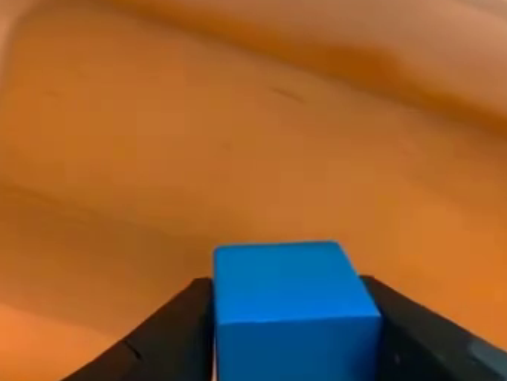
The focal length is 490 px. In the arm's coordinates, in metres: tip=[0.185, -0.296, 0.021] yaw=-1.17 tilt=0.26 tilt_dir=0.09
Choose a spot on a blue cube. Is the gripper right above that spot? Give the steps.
Blue cube: pixel (292, 335)
Going straight down, the gripper lands at: (286, 296)
Gap right in the image ≈ -0.004 m
Gap up in the image ≈ -0.001 m
Image right, in the arm's axes = (cos(yaw), sin(yaw)) = (cos(-1.17), sin(-1.17)) = (0.390, -0.921)
Image up, in the arm's axes = (-sin(yaw), cos(yaw)) = (0.921, 0.390)
Move = gap right · image right + gap up · image up = -0.004 · (0.390, -0.921) + (-0.001) · (0.921, 0.390) = (-0.002, 0.003) m
New position = tip + move = (0.185, -0.296) + (-0.002, 0.003) = (0.183, -0.293) m
Distance to move = √((-0.002)² + 0.003²) = 0.004 m
Lined up (within 0.02 m)? 0.004 < 0.02, so yes
